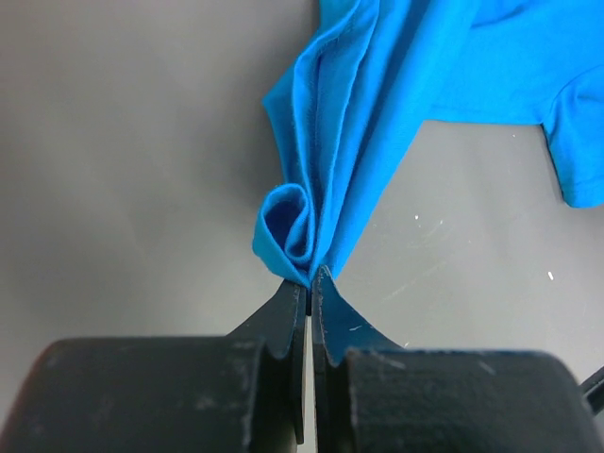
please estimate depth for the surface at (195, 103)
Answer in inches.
7.9 inches
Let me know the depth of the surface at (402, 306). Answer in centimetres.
26.3 centimetres
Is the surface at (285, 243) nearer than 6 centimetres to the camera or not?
no
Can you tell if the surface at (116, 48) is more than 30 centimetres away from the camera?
no
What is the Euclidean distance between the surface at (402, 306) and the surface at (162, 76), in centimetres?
21.0 centimetres
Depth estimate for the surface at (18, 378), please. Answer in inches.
7.6 inches
